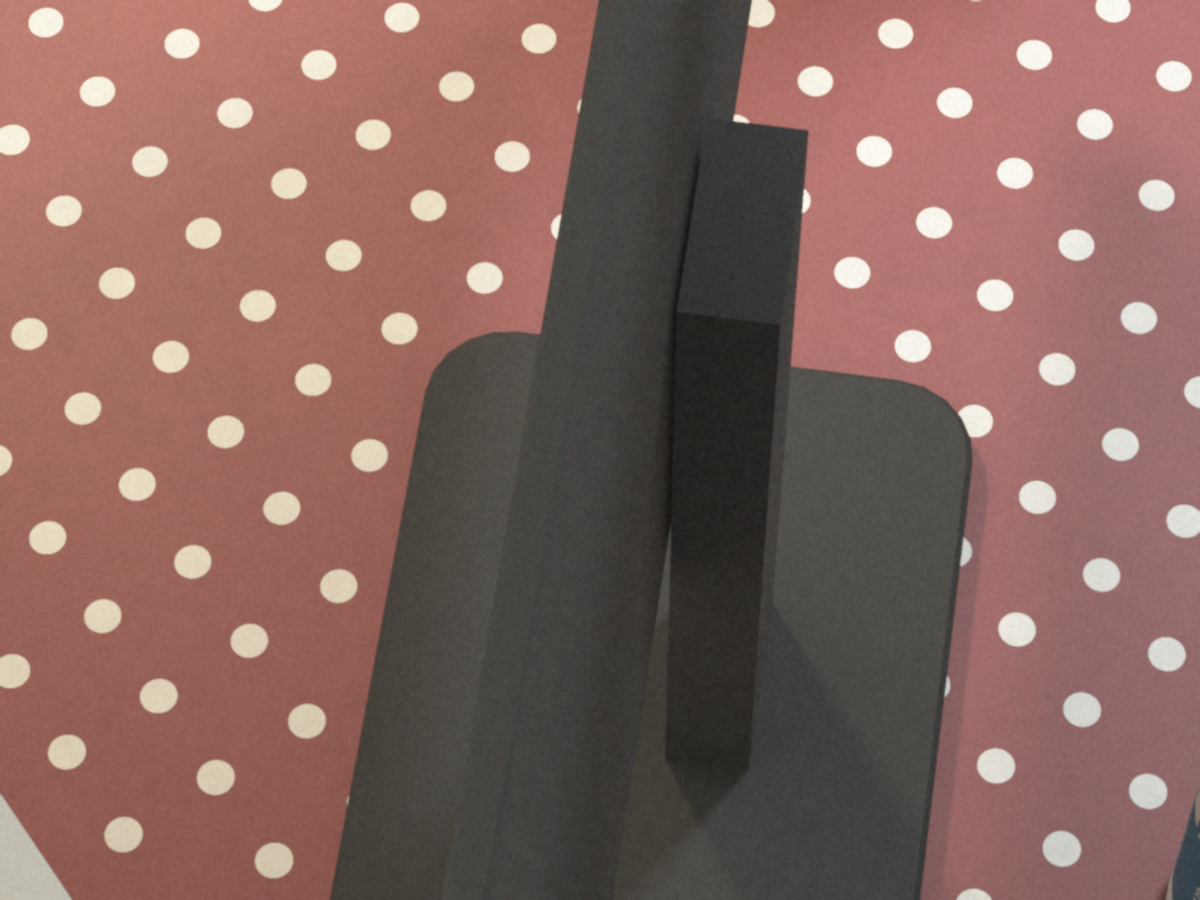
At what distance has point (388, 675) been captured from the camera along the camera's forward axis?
1277 mm

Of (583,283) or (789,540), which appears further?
(789,540)

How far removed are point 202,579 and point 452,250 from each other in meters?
0.137

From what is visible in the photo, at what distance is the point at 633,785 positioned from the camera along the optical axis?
1.261 metres

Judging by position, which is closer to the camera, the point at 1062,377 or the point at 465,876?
the point at 465,876

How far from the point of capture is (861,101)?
1.381 metres

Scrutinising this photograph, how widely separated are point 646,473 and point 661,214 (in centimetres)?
9.0

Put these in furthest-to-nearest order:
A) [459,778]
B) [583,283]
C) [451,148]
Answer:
[451,148] > [459,778] > [583,283]

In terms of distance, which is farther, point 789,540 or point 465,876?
point 789,540

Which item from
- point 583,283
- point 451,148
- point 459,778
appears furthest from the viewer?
point 451,148

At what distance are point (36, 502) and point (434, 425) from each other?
0.124 m

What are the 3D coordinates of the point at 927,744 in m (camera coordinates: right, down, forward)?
(0.097, 0.087, 1.267)

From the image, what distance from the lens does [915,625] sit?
4.214 ft

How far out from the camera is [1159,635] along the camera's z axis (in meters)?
1.294

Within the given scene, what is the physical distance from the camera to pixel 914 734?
1.268 metres

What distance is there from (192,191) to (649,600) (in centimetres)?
32.8

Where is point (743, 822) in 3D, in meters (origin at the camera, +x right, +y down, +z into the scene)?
(0.042, 0.109, 1.255)

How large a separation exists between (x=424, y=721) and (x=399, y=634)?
0.097 ft

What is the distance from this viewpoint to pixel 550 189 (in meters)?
1.366

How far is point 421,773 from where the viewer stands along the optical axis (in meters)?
1.263

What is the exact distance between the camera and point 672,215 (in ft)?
3.229

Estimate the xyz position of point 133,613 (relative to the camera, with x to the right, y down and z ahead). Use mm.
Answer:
(-141, 50, 1298)
